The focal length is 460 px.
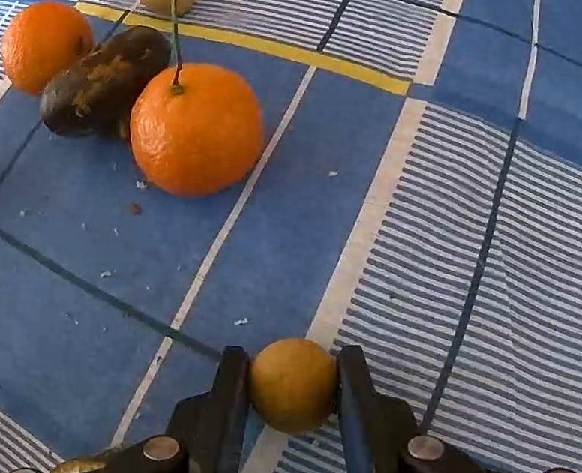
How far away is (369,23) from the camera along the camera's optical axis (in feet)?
0.552

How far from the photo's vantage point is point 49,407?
122mm

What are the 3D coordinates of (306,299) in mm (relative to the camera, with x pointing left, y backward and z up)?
(-4, -131, -18)

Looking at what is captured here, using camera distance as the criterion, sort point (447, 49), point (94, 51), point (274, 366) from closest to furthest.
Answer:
point (274, 366) → point (94, 51) → point (447, 49)

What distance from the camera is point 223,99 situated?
12.4cm

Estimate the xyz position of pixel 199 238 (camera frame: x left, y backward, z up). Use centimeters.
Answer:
(2.8, -14.0, -0.1)

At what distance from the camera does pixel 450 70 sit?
15.7 cm

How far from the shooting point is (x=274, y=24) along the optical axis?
0.172 m

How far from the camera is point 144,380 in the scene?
0.125 m

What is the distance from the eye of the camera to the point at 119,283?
13.6 centimetres

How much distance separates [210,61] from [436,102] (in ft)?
0.283

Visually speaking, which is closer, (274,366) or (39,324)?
(274,366)

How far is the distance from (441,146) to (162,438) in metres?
0.121

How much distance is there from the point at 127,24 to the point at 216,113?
9.8cm

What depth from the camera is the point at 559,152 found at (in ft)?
0.467

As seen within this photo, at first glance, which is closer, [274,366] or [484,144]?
[274,366]

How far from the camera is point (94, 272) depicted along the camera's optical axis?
13.8 cm

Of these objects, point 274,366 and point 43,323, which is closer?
point 274,366

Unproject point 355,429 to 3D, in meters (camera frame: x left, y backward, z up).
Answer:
(-0.013, -0.089, -0.040)

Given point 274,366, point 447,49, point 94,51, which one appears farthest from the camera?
point 447,49

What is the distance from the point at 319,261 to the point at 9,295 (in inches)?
4.17

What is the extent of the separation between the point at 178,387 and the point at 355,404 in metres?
0.055

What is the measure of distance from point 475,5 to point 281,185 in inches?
4.75
